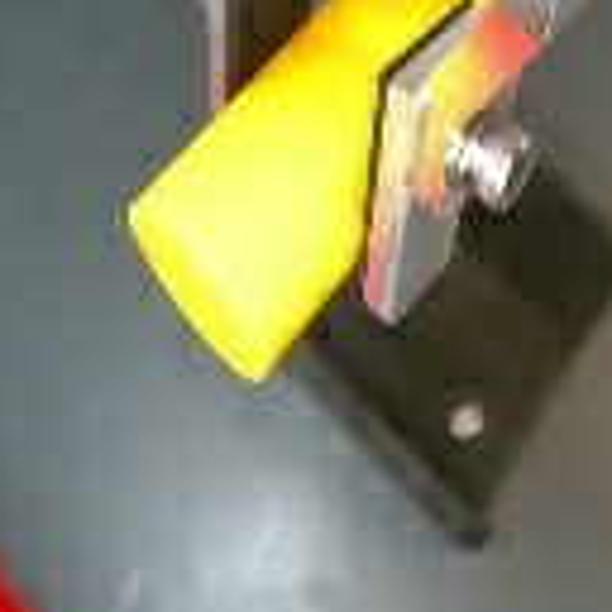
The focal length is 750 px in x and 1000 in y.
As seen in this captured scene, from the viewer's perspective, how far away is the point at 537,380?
30.6cm

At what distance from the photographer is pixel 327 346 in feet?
1.044

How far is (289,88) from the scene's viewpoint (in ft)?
0.461

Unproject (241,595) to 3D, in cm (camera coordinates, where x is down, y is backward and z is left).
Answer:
(9.1, -31.1, 2.7)

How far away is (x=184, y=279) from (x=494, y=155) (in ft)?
0.190

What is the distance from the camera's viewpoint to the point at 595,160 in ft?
1.074

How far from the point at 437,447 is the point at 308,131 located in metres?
0.189

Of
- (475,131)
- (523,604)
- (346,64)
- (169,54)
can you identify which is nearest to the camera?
(475,131)

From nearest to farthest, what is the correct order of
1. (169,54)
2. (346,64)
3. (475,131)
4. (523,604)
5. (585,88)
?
(475,131), (346,64), (523,604), (585,88), (169,54)

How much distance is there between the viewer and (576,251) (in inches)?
11.52

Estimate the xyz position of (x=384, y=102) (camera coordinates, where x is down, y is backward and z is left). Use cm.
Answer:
(-2.5, -12.4, -1.3)

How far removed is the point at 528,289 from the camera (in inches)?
12.22

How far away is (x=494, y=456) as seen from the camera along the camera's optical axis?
30.3 centimetres

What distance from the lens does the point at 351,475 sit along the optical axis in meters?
0.315

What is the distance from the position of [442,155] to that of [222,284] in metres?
0.040

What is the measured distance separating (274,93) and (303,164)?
0.013 meters

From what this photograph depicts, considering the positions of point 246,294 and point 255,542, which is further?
point 255,542

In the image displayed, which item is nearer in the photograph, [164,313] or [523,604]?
[523,604]

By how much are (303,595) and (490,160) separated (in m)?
0.220

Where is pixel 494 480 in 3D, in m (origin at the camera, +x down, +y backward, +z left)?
(0.053, -0.302, -0.076)

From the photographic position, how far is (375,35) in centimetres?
14.6

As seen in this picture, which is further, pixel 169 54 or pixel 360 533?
pixel 169 54

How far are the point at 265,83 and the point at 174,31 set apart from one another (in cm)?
23.6
